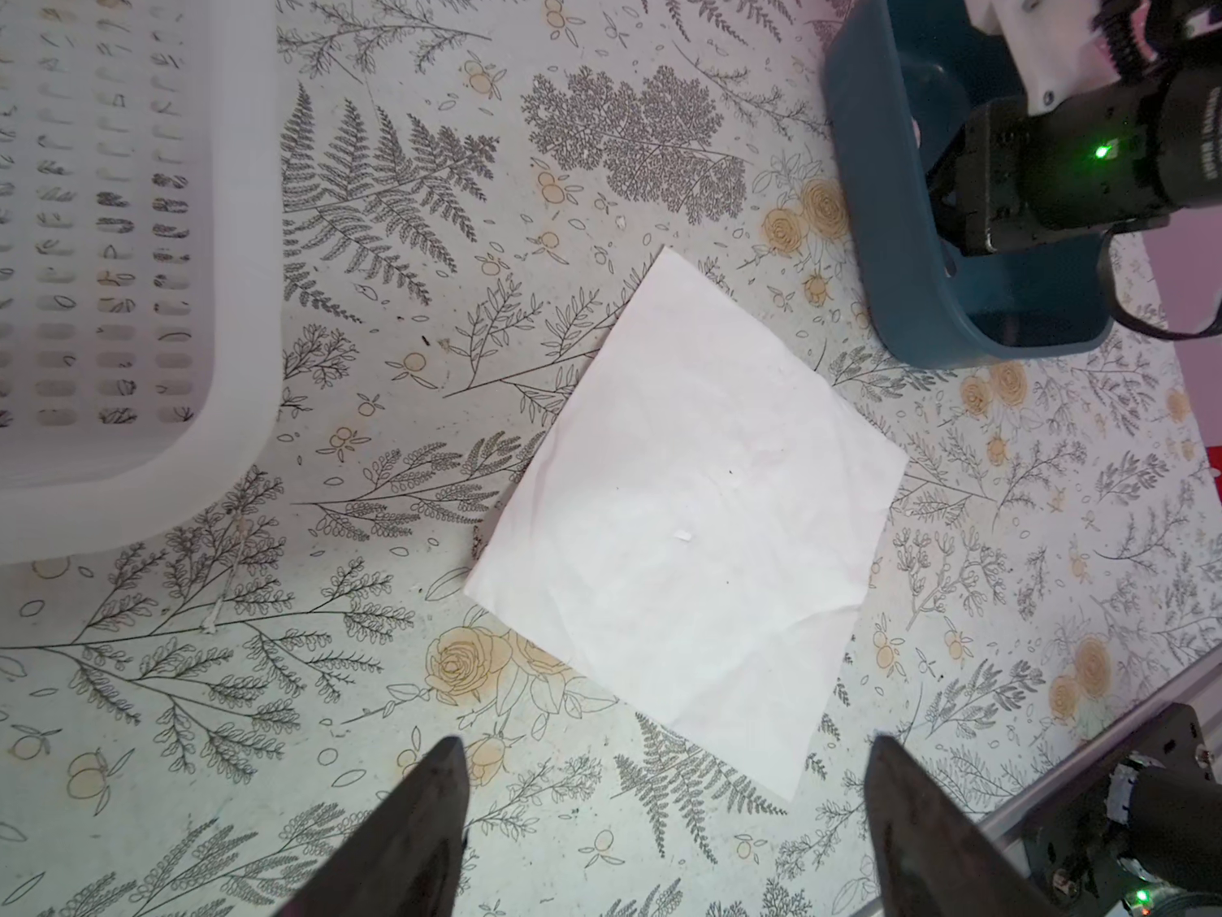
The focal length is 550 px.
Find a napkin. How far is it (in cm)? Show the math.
Position in the image: (678, 553)
Edges: (619, 696), (818, 376)
Span in pixels = √((818 - 619)² + (696 - 376)²) = 377 px
Real span ≈ 19.9 cm
Distance = focal length · real span / span in pixels = 550 · 19.9 / 377 = 29.0 cm
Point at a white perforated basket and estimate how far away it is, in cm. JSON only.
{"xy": [93, 58], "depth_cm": 20.9}
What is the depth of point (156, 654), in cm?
19.3
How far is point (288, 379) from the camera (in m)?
0.222
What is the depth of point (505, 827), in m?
0.229
